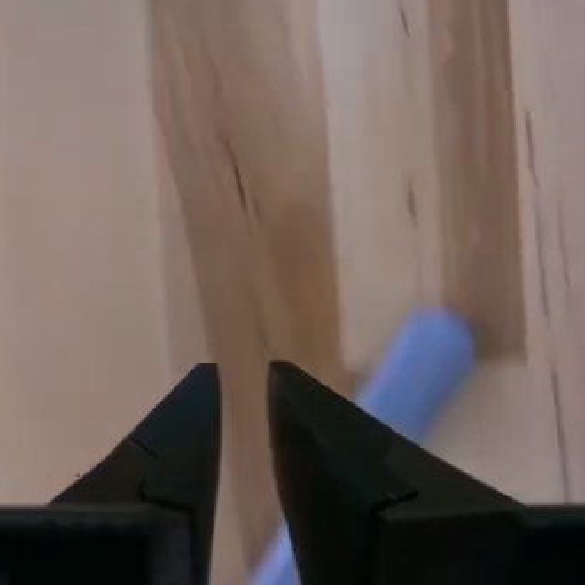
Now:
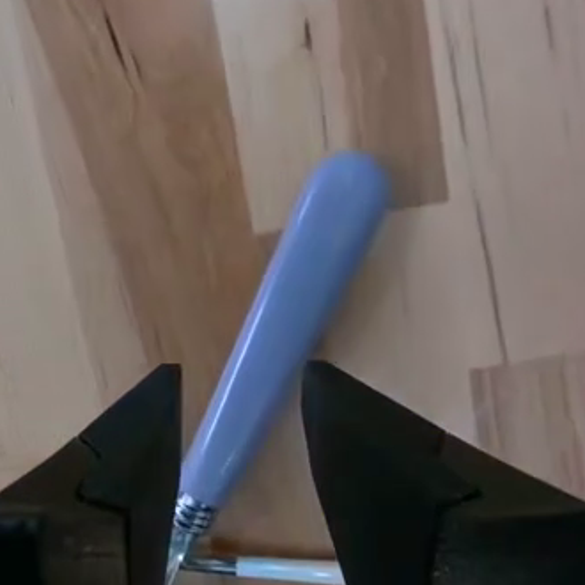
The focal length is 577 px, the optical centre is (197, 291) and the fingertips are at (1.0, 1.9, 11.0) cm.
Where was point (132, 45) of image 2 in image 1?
[254, 192]
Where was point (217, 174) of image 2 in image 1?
[316, 313]
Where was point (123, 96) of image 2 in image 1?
[240, 231]
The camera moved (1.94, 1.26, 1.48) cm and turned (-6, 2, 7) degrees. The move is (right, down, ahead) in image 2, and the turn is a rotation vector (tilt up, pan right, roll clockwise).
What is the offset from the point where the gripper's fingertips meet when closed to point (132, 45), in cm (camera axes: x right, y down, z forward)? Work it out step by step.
Same point in image 1: (254, 192)
Lens distortion: small
Without the rotation = (254, 192) rotated by (6, -2, -7) degrees = (218, 124)
Shift in x = 218 − 132 = 86 px
Pixels from centre = 218 − 197 = 21 px
Depth = (focal length × move right − pixels from centre × move ahead) / shift = (577 × 1.94 − 21 × 1.48) / 86 = (1119.38 − 31.08) / 86 = 1088.3 / 86 = 12.7 cm
Right of the camera = (x − centre x) × depth / focal length = (132 − 197) × 12.7 / 577 = -1.4 cm
Down from the camera = (y − centre y) × depth / focal length = (45 − 291) × 12.7 / 577 = -5.4 cm
Offset = (right, down, depth) − fingertips = (-1.4, -5.4, 12.7) − (1.0, 1.9, 11.0) = (-2.4, -7.3, 1.7) cm
Would the fingertips close on that exact spot? no
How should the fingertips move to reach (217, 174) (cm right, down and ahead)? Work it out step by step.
Same point in image 1: (316, 313)
Lens distortion: small
Without the rotation = (316, 313) rotated by (6, -2, -7) degrees = (294, 239)
Shift in x = 294 − 217 = 77 px
Pixels from centre = 294 − 197 = 97 px
Depth = (focal length × move right − pixels from centre × move ahead) / shift = (577 × 1.94 − 97 × 1.48) / 77 = (1119.38 − 143.56) / 77 = 975.82 / 77 = 12.7 cm
Right of the camera = (x − centre x) × depth / focal length = (217 − 197) × 12.7 / 577 = 0.4 cm
Down from the camera = (y − centre y) × depth / focal length = (174 − 291) × 12.7 / 577 = -2.6 cm
Offset = (right, down, depth) − fingertips = (0.4, -2.6, 12.7) − (1.0, 1.9, 11.0) = (-0.6, -4.5, 1.7) cm
Would the fingertips close on that exact spot? no
